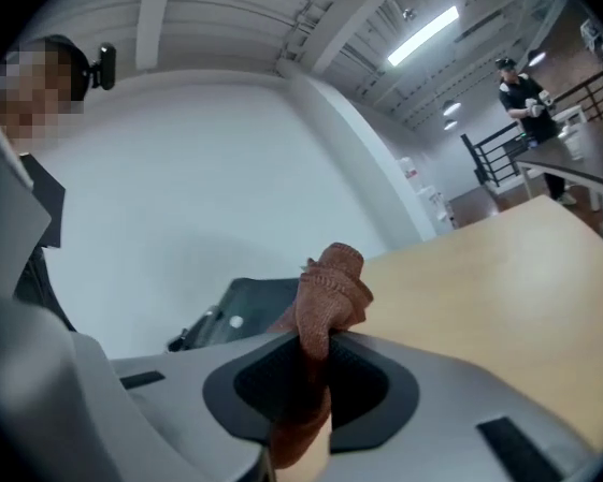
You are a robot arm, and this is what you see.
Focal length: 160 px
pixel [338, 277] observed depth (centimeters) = 10.5
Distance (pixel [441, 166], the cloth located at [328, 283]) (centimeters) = 570.3
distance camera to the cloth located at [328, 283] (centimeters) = 10.3
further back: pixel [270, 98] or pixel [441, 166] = pixel [441, 166]
